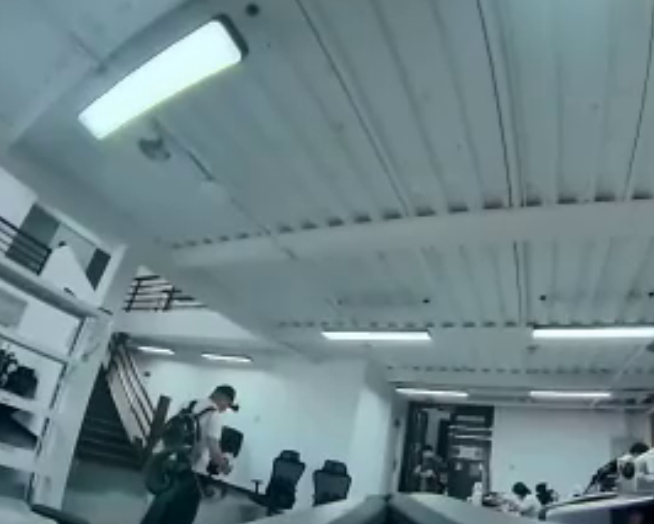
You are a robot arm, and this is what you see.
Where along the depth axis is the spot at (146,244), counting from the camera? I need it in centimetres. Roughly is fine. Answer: Approximately 368 centimetres
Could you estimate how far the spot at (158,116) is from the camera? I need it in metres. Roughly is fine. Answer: Approximately 2.29 metres
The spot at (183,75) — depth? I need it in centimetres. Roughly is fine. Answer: Approximately 153 centimetres
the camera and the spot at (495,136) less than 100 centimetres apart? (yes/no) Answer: No
